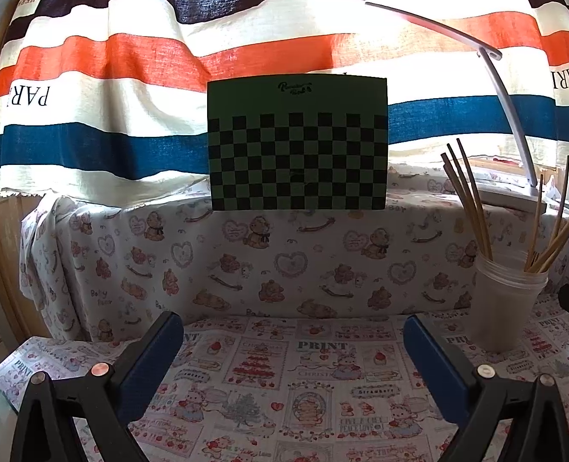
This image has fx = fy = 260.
depth from camera for pixel (349, 46)
Use centimeters. A rough figure will do.
34 cm.
What distance is pixel (202, 181) from the camera at? Use centimeters. A rough figure will do.
36 cm.
Does pixel (235, 75) fall at a range of less than 17 cm from the camera? Yes or no?
No.
Quick one: depth of pixel (68, 208)? Use centimeters. A rough figure will do.
31 cm.
Depth estimate for pixel (162, 296), please. Use centimeters. A rough figure will do.
31 cm.
